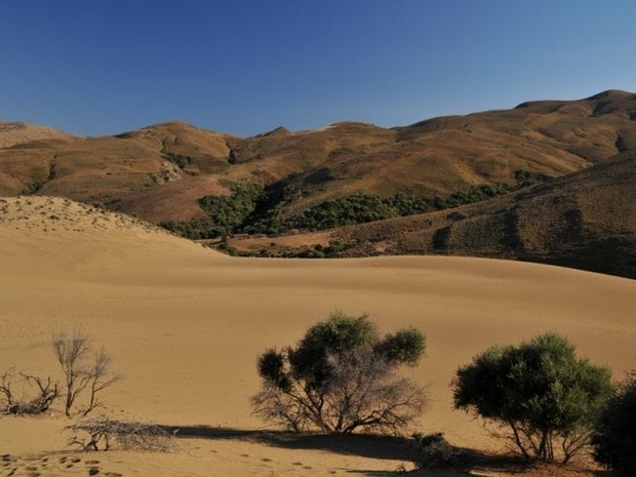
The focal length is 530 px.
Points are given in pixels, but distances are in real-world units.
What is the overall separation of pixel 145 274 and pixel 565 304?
67.2ft

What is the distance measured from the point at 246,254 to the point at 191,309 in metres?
20.9

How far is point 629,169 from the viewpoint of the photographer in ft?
147

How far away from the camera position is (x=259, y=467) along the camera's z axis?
779 centimetres

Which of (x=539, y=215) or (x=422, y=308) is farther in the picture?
(x=539, y=215)

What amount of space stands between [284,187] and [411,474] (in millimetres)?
65772

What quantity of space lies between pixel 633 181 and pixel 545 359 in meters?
39.3

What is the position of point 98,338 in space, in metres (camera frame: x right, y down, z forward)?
(-7.10, 3.23, 17.29)

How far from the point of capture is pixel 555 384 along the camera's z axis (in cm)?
924

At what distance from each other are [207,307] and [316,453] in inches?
514

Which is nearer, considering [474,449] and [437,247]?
[474,449]

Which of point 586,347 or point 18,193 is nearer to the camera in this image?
point 586,347

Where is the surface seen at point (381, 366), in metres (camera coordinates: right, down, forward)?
(1.27, 2.58, 10.78)

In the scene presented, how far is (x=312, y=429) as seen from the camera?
11.9 metres

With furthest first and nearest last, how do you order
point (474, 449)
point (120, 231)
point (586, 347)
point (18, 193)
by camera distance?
point (18, 193) → point (120, 231) → point (586, 347) → point (474, 449)

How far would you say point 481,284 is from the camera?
85.9 ft

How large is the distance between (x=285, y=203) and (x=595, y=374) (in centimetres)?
5411

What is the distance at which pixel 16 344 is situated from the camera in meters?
16.6

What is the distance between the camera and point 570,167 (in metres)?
74.5

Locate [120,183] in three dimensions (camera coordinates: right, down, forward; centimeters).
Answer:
(-2855, -801, 7709)

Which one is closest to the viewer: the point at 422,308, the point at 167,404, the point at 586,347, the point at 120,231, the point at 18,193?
the point at 167,404

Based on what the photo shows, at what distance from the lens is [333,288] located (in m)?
25.9

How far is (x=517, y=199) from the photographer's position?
47608 millimetres
